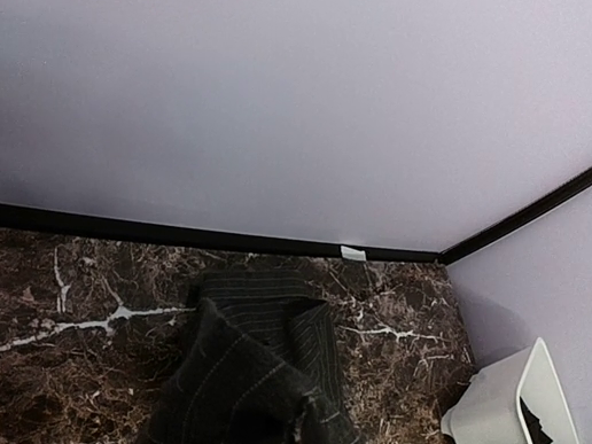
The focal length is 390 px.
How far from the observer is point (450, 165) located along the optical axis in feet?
1.78

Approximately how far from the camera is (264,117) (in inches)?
14.14

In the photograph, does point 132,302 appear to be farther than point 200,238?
No

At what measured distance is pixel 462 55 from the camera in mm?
336

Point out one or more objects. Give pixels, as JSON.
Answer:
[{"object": "shirt", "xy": [248, 403]}]

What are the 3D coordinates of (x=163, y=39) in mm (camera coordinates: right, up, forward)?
(-95, 131, 251)

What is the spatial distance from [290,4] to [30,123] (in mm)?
237

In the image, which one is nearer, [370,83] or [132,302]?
[370,83]

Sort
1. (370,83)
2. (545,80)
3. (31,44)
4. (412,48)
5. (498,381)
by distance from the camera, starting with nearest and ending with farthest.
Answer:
(31,44), (412,48), (370,83), (545,80), (498,381)

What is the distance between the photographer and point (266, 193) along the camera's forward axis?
1.593 feet

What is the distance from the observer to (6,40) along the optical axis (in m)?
0.20

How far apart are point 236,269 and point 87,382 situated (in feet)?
0.81

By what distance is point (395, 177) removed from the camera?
1.748 feet

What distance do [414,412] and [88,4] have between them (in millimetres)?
702

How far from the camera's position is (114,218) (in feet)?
1.46

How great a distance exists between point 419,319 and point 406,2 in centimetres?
60.7

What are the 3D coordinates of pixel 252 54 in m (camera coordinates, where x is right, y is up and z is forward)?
(-0.033, 0.130, 0.287)

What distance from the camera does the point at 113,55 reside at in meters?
0.25
